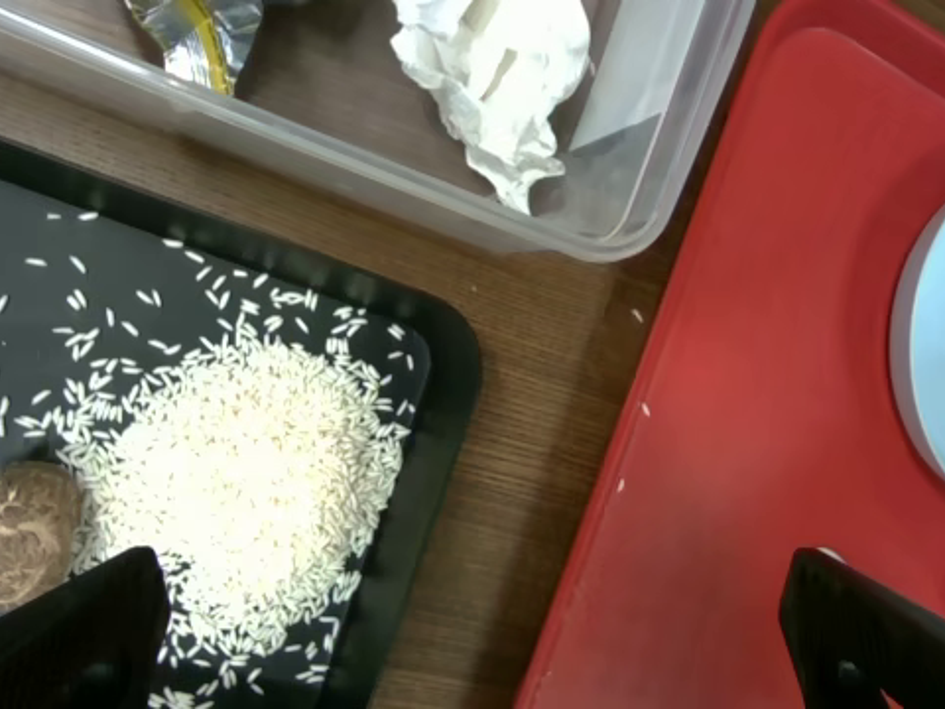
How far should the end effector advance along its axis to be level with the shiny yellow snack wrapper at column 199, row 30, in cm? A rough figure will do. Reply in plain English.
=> Only counting the approach direction, the shiny yellow snack wrapper at column 199, row 30 is forward of the fingertip plane by 16 centimetres.
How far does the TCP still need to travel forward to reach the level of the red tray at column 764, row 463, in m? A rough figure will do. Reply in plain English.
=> In the pointing direction, the distance still to close between the jaws and the red tray at column 764, row 463 is 0.17 metres.
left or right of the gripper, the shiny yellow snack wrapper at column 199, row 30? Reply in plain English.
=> Horizontally, the shiny yellow snack wrapper at column 199, row 30 is offset from the gripper to the left.
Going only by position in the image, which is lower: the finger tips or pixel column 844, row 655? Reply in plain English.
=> Pixel column 844, row 655 is lower in the image.
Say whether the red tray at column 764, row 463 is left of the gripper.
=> Nope.
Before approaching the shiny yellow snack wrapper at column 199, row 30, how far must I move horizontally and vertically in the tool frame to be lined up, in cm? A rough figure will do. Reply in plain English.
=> To line the gripper up with the shiny yellow snack wrapper at column 199, row 30 in its own frame, it should move 9 centimetres left and 8 centimetres up.
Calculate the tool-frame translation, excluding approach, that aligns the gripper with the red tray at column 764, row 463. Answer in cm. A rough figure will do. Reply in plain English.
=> The in-plane displacement from the gripper axis to the red tray at column 764, row 463 amounts to 13 centimetres right and 10 centimetres down.
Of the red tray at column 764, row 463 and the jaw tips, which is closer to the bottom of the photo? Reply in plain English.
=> The jaw tips are closer to the bottom edge than the red tray at column 764, row 463.
